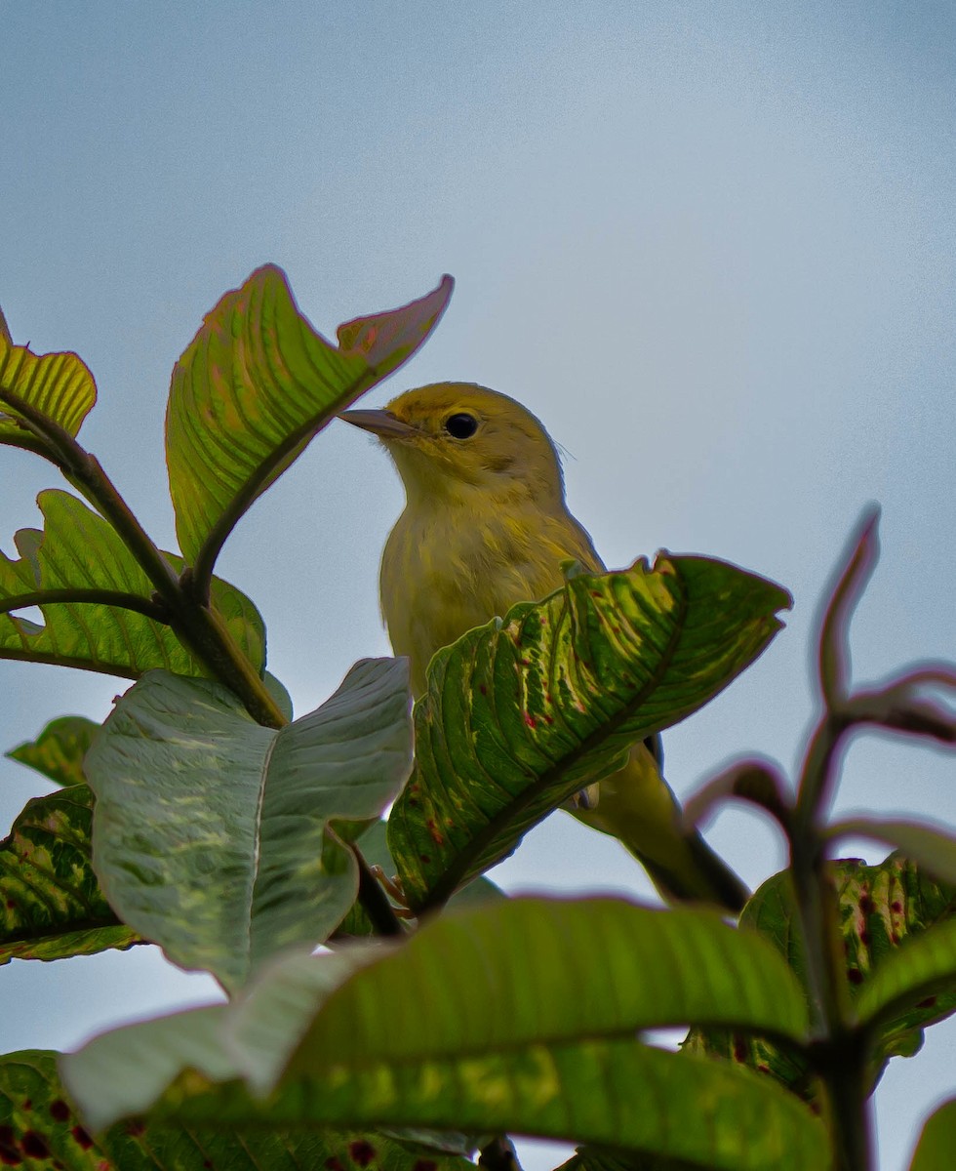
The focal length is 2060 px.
Q: How wide is the guava leaf at (564, 703) from the gripper's point of view?
Options: 8cm | 4cm | 2cm
A: 4cm
Q: checking depth order, the guava leaf at (564, 703) or the green leaf at (550, 983) nearer the camera?
Options: the green leaf | the guava leaf
A: the green leaf
